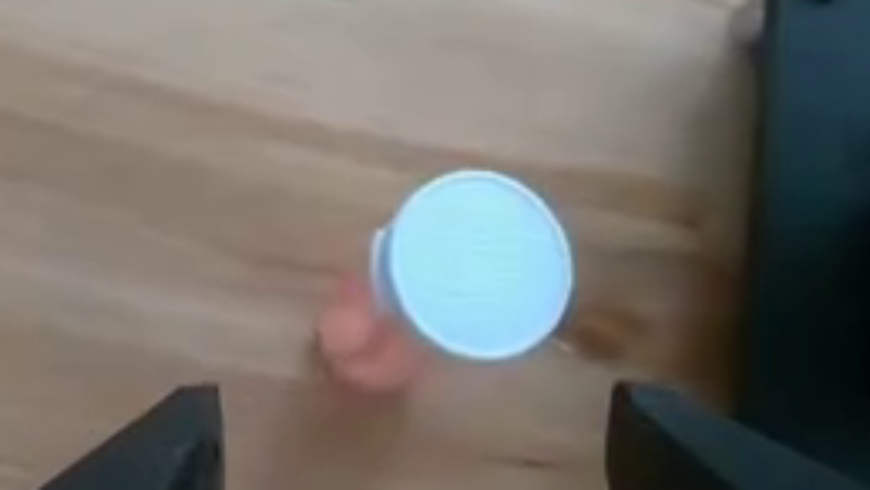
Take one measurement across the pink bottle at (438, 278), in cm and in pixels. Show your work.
Physical size ~ 2.4 cm
Endpoints: (414, 194), (462, 358)
Size in pixels = sqrt((462 - 414)**2 + (358 - 194)**2) = 171 px
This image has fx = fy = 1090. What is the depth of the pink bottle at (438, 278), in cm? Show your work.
Depth = focal length * physical size / size in pixels = 1090 * 2.4 / 171 = 15.3 cm
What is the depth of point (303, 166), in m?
0.216
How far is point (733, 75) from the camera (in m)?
0.242
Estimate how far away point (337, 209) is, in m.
0.215
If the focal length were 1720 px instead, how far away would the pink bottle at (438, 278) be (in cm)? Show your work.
Depth = focal length * physical size / size in pixels = 1720 * 2.4 / 171 = 24.1 cm
